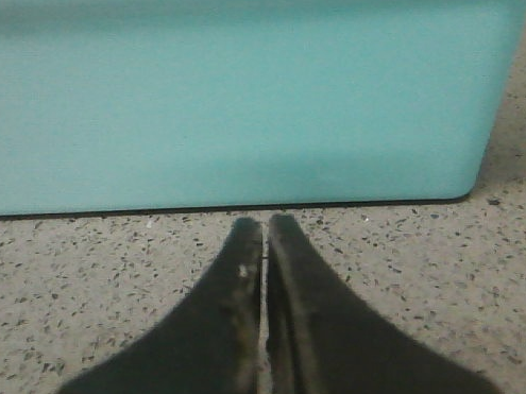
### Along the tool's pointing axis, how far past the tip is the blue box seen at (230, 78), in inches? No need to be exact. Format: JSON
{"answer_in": 3}

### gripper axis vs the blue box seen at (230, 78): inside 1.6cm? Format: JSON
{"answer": false}

